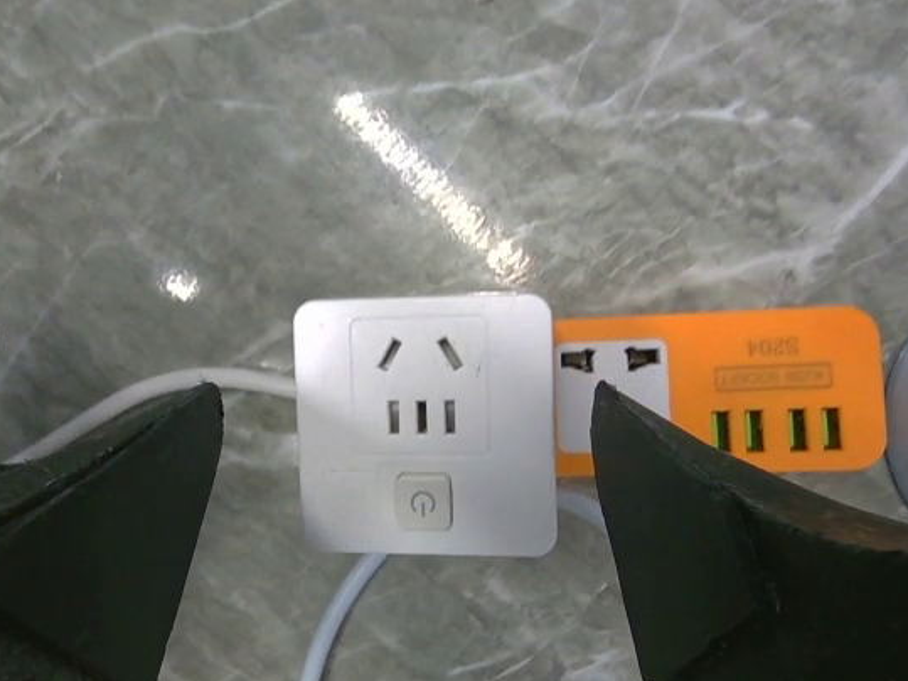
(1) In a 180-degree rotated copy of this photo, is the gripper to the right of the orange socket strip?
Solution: yes
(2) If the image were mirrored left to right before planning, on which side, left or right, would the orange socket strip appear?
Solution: left
